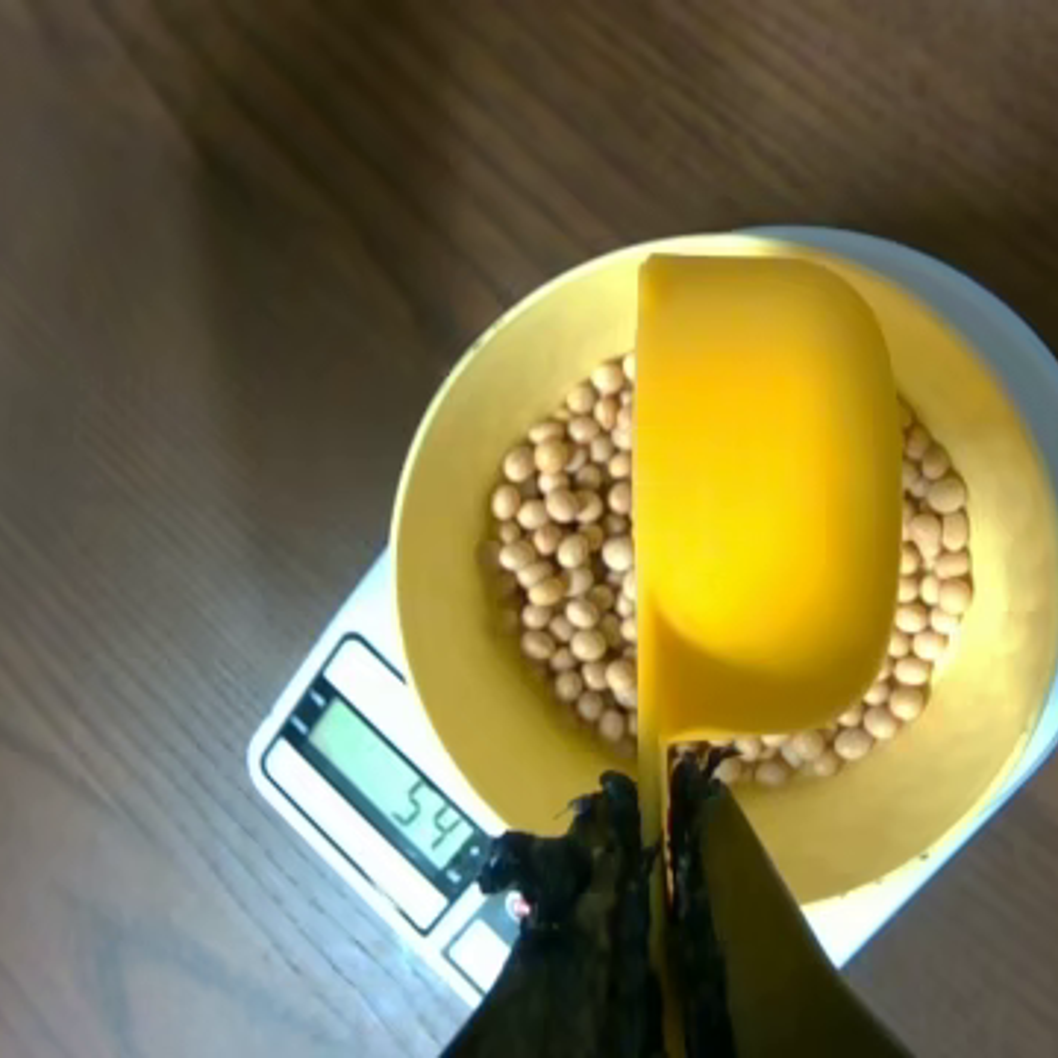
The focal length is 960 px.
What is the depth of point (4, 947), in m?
0.310
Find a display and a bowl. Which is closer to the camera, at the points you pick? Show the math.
Display: pixel (433, 824), depth ≈ 25.4 cm
Bowl: pixel (850, 824), depth ≈ 17.7 cm
Comparison: 17.7 < 25.4
Answer: bowl
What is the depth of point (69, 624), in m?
0.299
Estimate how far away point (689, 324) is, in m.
0.104
